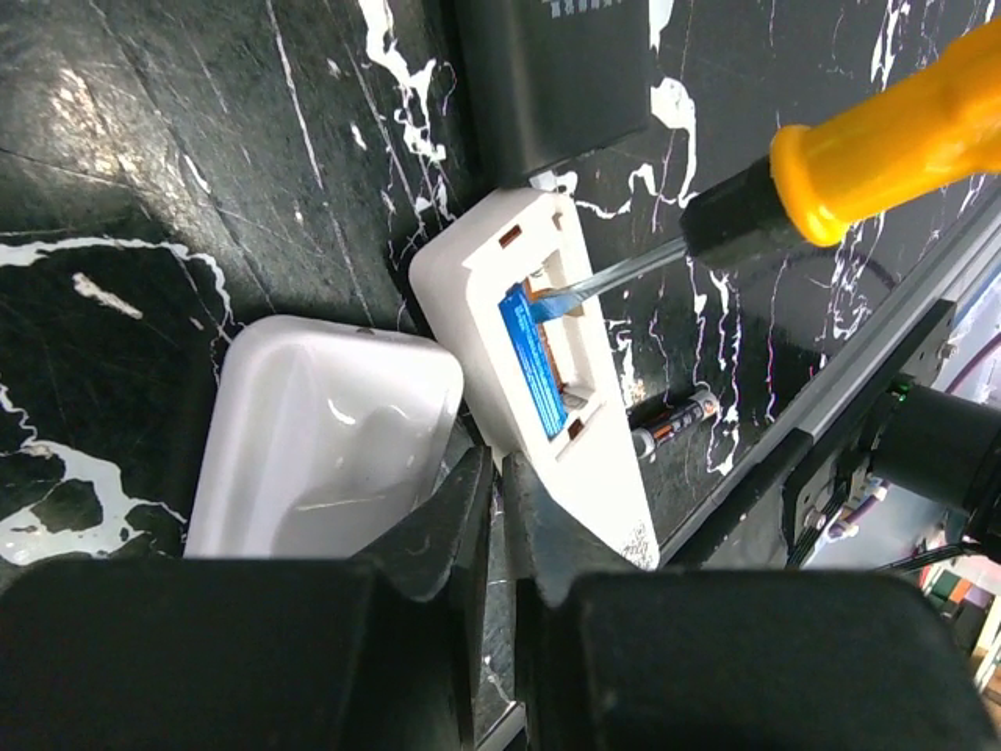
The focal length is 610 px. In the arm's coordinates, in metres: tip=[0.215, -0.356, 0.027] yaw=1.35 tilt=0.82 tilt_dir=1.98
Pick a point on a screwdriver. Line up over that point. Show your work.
Screwdriver: pixel (926, 133)
Spot straight below the gripper: (495, 460)
Offset right in the picture: about 0.011 m
Offset up in the picture: about 0.076 m
Picture right, in the arm's axes = (cos(yaw), sin(yaw)) = (cos(1.35), sin(1.35)) = (0.219, 0.976)
Picture up, in the arm's axes = (-sin(yaw), cos(yaw)) = (-0.976, 0.219)
Move = offset right * picture right + offset up * picture up = 0.011 * (0.219, 0.976) + 0.076 * (-0.976, 0.219) = (-0.072, 0.027) m
New position = tip + move = (0.215, -0.356) + (-0.072, 0.027) = (0.143, -0.329) m
Distance to move = sqrt((-0.072)^2 + 0.027^2) = 0.077 m
Already lined up (within 0.02 m)? 0.077 >= 0.02, so no
